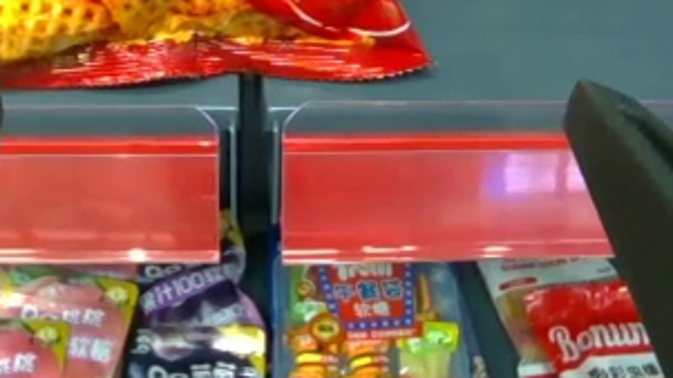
What depth does the camera see the surface at (591, 314) at? Looks like 0.66 m.
For the log: distance between the surface at (224, 287) and the surface at (278, 327)? The distance is about 0.07 m.
What depth does the camera see the surface at (264, 36) at? I'd estimate 0.22 m.
How far from the camera would you say the surface at (224, 287) is? That's 0.69 m.
Is the surface at (224, 48) in front of the surface at (278, 327), as seen from the camera? yes
